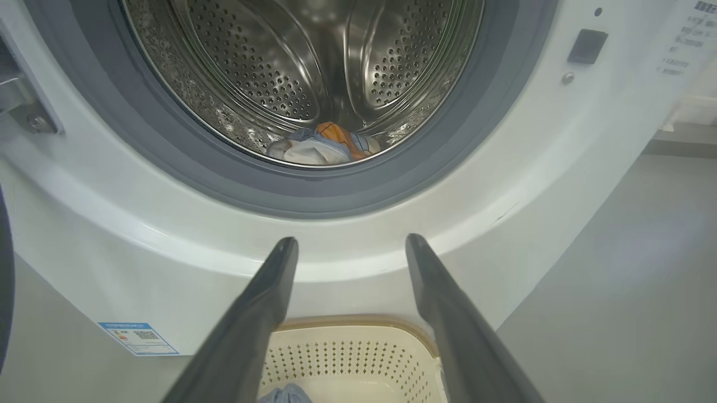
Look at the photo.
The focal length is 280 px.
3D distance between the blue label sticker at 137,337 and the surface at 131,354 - 9.3 centimeters
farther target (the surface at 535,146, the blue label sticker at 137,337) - The blue label sticker at 137,337
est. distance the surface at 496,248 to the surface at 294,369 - 31.5 centimeters
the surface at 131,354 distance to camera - 41.3 centimeters
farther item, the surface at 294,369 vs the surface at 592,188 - The surface at 294,369
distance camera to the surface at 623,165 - 22.4 centimeters
